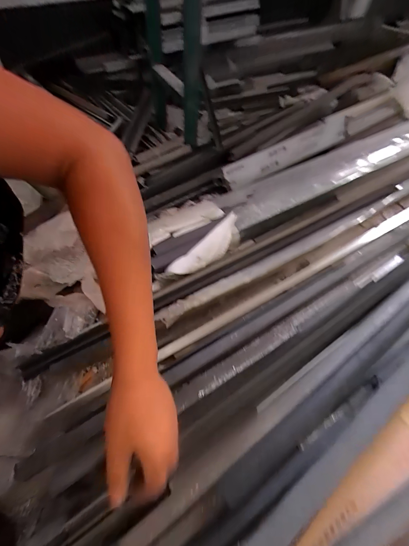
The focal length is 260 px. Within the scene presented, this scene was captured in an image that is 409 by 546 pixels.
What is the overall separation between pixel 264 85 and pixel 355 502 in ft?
4.25

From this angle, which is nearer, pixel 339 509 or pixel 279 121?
pixel 339 509

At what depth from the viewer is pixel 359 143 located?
839 millimetres

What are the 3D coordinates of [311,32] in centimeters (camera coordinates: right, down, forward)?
(49.1, -110.8, 118.8)

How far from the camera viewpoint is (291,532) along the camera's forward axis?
11.93 inches

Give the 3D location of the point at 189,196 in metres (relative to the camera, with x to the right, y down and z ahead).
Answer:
(-0.044, -0.221, 0.749)

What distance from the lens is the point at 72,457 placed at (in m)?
0.40

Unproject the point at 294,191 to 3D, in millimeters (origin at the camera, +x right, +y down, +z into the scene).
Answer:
(227, -206, 651)

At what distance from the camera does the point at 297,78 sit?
114.4 centimetres

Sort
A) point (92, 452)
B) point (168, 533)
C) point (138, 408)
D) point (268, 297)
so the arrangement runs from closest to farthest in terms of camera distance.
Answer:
point (138, 408) → point (168, 533) → point (92, 452) → point (268, 297)

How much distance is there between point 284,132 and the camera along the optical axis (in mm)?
874

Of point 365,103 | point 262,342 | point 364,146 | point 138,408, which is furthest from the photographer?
point 365,103

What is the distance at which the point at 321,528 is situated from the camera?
34.7 centimetres

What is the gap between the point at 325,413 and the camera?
0.43 m

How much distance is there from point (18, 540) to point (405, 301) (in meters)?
0.77

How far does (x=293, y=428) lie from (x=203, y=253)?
35.5 cm

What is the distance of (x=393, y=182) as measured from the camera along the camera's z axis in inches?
30.47

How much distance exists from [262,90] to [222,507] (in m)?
1.32

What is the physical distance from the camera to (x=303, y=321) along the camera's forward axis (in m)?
0.54

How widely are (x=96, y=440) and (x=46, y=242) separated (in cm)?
39.8

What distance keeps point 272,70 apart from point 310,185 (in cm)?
93.2
